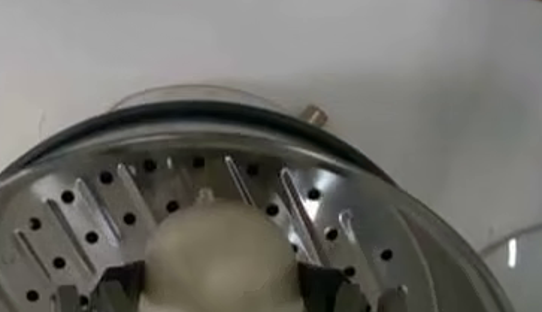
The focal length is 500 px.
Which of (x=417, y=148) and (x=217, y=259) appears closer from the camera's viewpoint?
(x=217, y=259)

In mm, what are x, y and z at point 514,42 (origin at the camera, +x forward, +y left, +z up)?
(424, -190, 90)

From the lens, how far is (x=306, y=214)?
0.264 m

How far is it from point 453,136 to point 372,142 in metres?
0.067

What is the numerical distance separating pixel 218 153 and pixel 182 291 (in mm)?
72

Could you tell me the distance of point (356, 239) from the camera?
0.272 m

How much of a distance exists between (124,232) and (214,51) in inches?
7.10

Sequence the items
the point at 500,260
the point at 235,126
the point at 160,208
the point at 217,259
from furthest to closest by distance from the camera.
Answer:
the point at 500,260 → the point at 160,208 → the point at 217,259 → the point at 235,126

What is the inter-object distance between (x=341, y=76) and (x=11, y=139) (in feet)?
0.870

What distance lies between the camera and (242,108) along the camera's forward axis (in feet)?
0.648

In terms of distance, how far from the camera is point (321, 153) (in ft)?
0.616

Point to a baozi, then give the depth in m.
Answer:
[218,256], 0.216 m

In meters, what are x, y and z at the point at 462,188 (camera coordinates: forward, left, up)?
(0.443, -0.158, -0.028)

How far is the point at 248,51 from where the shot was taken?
385 mm

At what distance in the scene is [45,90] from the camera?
14.23 inches

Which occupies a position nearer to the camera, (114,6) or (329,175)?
(329,175)

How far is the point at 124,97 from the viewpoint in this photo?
374 mm

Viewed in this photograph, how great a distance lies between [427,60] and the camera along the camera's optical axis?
1.356 ft
